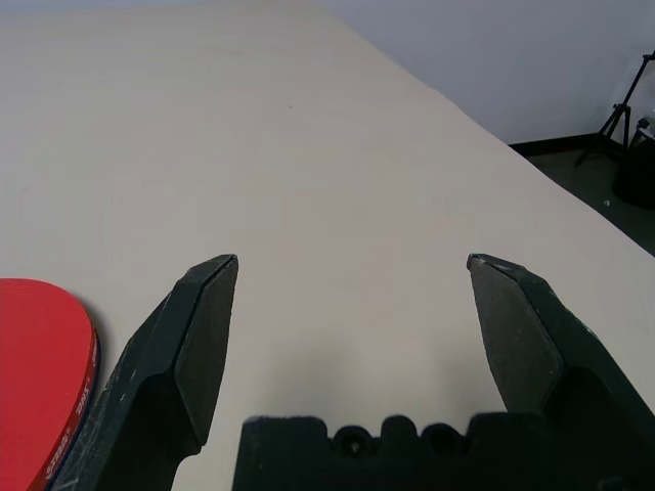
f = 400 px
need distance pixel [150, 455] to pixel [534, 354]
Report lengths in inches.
3

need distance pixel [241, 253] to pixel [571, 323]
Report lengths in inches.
7

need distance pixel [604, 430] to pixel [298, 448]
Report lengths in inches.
2

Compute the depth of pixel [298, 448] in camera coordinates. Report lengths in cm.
6

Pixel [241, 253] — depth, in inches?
10

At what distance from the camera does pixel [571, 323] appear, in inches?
3

